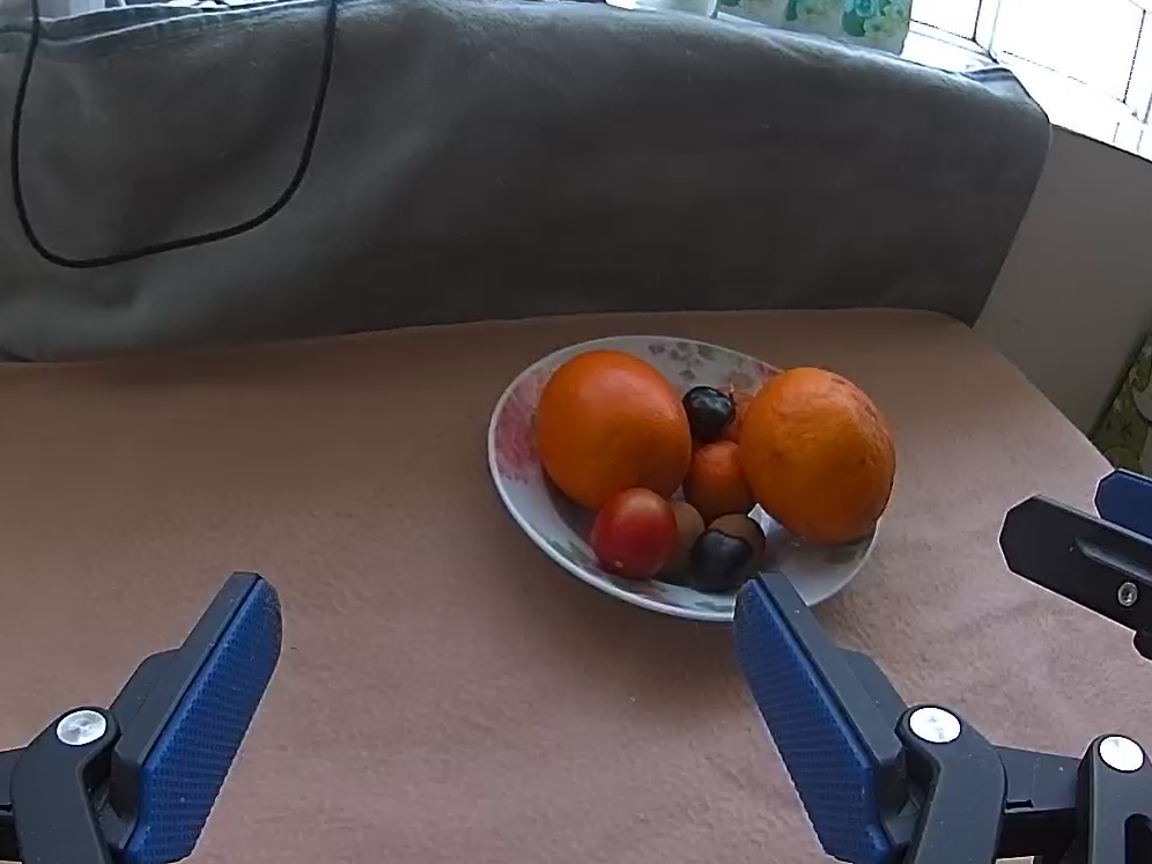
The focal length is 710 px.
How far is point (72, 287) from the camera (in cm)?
33.3
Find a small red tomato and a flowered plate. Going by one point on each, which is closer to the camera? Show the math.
Small red tomato: pixel (634, 529), depth ≈ 24.8 cm
Flowered plate: pixel (544, 512), depth ≈ 28.0 cm
Compare the depths: 24.8 < 28.0
Closer to the camera: small red tomato
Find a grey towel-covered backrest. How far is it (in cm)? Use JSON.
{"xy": [511, 157], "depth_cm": 33.2}
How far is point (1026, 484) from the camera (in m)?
0.335
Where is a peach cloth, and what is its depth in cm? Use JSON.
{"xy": [506, 847], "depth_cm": 18.6}
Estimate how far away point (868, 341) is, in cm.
43.3
